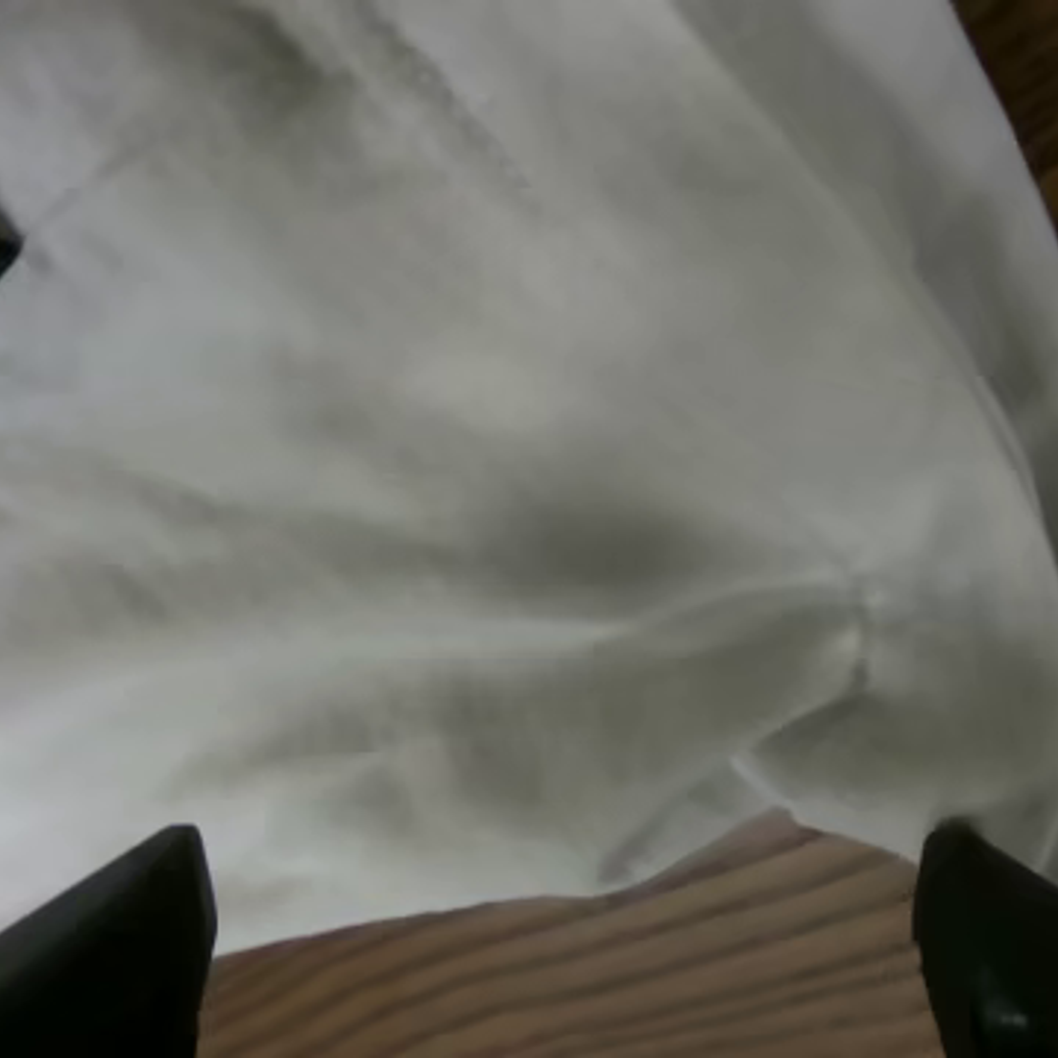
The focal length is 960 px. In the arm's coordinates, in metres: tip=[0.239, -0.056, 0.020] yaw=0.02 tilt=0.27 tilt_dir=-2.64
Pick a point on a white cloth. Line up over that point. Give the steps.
White cloth: at (459, 518)
Spot straight below the gripper: (638, 695)
Offset right in the image ~ -0.023 m
Offset up in the image ~ 0.021 m
Image right, in the arm's axes = (cos(yaw), sin(yaw)) = (cos(0.02), sin(0.02)) = (1.000, 0.020)
Image up, in the arm's axes = (-sin(yaw), cos(yaw)) = (-0.020, 1.000)
Move = offset right * image right + offset up * image up = -0.023 * (1.000, 0.020) + 0.021 * (-0.020, 1.000) = (-0.023, 0.021) m
Target = tip + move = (0.239, -0.056) + (-0.023, 0.021) = (0.216, -0.035) m
Distance to move = sqrt((-0.023)**2 + 0.021**2) = 0.031 m
Already lined up (within 0.02 m)? 0.031 >= 0.02, so no
